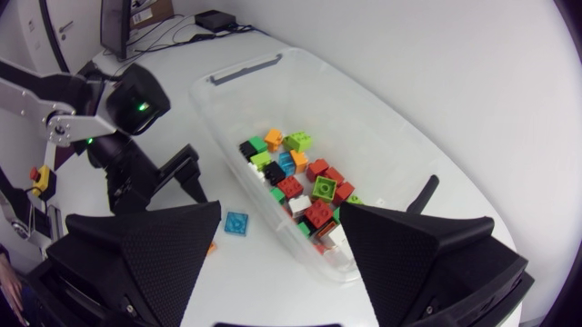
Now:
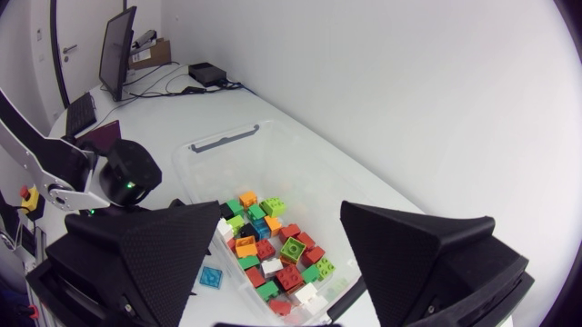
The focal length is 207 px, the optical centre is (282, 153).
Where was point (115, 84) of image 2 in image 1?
[119, 46]
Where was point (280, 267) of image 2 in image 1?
[309, 204]
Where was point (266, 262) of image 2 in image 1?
[294, 200]
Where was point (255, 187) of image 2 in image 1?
[279, 121]
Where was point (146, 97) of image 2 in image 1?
[153, 51]
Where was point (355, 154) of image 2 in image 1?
[377, 92]
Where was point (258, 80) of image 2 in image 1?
[271, 20]
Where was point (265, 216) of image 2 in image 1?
[290, 150]
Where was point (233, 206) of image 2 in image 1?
[256, 144]
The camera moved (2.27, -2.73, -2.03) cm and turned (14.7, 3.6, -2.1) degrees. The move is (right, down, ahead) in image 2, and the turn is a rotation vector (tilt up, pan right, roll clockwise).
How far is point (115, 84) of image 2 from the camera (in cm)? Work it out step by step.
Match in image 1: (119, 46)
Lens distortion: too large to triangulate
Estimated depth ≈ 59.3 cm
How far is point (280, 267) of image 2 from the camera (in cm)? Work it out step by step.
Match in image 1: (309, 204)
Lens distortion: too large to triangulate
Estimated depth ≈ 29.3 cm
